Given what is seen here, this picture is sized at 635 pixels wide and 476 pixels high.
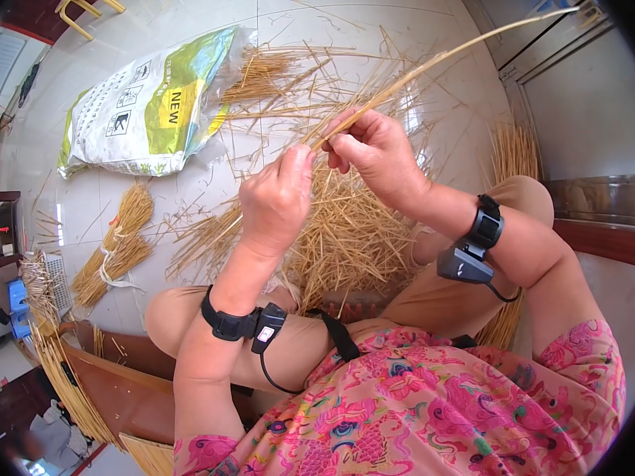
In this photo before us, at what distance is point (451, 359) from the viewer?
222 millimetres

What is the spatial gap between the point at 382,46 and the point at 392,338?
835 mm

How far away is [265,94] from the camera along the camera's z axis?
2.082 feet

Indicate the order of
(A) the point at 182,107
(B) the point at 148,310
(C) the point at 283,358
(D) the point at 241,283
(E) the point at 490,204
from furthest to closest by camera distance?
(A) the point at 182,107, (C) the point at 283,358, (B) the point at 148,310, (D) the point at 241,283, (E) the point at 490,204

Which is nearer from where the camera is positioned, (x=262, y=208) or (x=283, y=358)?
(x=262, y=208)

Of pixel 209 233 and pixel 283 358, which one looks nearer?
pixel 283 358

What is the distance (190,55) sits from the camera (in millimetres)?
523

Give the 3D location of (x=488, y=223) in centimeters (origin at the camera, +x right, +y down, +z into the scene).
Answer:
(17.7, -1.3, 20.7)

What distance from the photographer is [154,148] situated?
1.943ft

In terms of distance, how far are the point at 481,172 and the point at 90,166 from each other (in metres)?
1.551

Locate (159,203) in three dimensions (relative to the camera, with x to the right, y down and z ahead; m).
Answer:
(-0.545, -0.118, 0.710)

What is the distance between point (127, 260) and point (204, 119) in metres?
0.553

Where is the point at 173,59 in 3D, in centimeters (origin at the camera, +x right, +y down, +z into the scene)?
(-46.3, -58.4, 53.4)

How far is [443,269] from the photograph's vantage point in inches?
9.09

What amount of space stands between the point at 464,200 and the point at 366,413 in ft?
0.790

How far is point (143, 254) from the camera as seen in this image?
68.8cm

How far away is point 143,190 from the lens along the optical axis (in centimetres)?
66.0

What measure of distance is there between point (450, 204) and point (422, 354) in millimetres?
182

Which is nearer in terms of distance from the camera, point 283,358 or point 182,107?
point 283,358

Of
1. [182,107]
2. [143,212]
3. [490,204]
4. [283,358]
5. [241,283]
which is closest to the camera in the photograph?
[490,204]

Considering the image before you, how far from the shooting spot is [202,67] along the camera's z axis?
527 millimetres

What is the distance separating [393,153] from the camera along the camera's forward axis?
214 millimetres

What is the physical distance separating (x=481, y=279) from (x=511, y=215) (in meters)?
0.080
